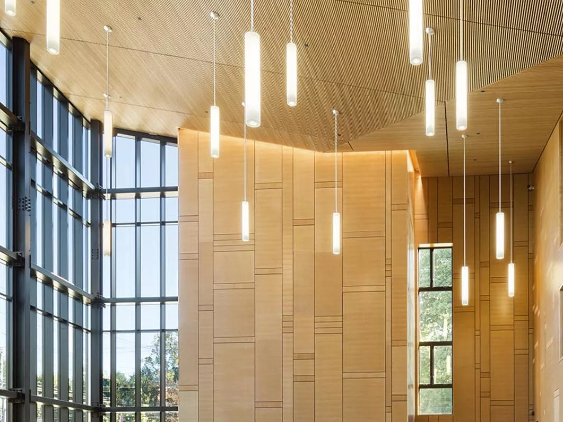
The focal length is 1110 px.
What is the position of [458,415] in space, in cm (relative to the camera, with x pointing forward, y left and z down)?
(2635, -424, 492)

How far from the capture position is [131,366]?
24709 millimetres

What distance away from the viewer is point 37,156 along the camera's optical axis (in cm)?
2103

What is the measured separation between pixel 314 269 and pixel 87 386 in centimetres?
563

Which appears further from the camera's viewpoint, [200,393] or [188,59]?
[200,393]

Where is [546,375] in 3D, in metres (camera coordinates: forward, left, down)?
(22.58, -5.46, 3.39)

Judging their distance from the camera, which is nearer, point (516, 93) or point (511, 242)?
point (516, 93)

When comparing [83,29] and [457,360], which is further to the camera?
[457,360]

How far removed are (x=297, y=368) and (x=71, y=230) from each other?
18.3ft

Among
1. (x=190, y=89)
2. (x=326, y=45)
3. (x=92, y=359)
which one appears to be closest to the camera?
(x=326, y=45)

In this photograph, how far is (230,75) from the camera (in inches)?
729

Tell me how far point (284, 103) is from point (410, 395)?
7.39m

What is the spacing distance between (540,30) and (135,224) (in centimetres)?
1251

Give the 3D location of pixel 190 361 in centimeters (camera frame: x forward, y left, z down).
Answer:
(2209, 180, 299)

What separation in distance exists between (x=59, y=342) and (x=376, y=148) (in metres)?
7.36

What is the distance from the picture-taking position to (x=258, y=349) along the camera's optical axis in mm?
21912

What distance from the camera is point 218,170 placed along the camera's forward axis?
2267 centimetres

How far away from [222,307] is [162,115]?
13.3ft

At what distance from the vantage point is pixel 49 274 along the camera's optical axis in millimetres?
21276

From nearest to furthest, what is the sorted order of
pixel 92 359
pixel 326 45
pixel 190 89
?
pixel 326 45 → pixel 190 89 → pixel 92 359

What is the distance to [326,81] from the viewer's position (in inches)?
703

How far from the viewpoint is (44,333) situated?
21.2 meters

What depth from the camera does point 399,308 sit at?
21890mm
